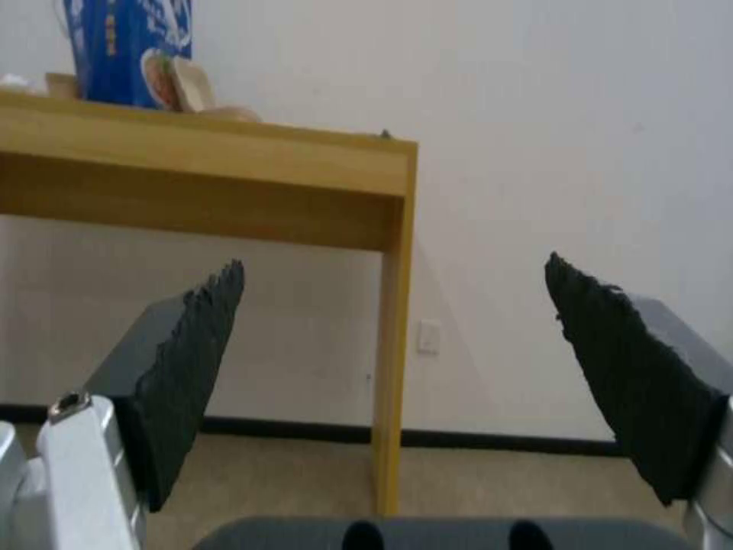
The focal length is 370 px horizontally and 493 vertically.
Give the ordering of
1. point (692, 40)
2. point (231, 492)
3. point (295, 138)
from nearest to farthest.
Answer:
1. point (295, 138)
2. point (231, 492)
3. point (692, 40)

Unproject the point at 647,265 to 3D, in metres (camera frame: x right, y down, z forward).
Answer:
(1.114, -0.035, 1.476)

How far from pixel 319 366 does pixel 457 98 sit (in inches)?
35.83

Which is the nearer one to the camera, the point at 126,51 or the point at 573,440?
the point at 126,51

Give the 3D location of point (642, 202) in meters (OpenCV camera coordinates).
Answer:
(1.077, -0.219, 1.450)

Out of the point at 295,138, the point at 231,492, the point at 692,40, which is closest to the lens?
the point at 295,138

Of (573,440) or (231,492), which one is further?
(573,440)

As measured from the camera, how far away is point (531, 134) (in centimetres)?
139.6

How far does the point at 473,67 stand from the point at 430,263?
0.561m

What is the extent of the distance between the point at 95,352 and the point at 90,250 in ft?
0.917

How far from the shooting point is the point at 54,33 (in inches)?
48.21

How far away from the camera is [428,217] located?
55.04 inches

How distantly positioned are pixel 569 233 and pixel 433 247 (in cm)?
54.1

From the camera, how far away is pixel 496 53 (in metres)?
1.357

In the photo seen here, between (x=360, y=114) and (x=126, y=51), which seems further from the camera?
(x=360, y=114)

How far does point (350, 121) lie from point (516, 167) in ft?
2.088

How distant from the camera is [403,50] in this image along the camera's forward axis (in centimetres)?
133.3

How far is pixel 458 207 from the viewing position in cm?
140.2

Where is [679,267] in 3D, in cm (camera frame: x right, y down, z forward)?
(125.0, -2.8, 148.5)

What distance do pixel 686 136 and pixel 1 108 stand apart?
2123mm

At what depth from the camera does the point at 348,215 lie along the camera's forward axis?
1287 millimetres

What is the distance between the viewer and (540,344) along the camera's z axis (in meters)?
1.465

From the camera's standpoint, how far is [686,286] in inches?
58.85
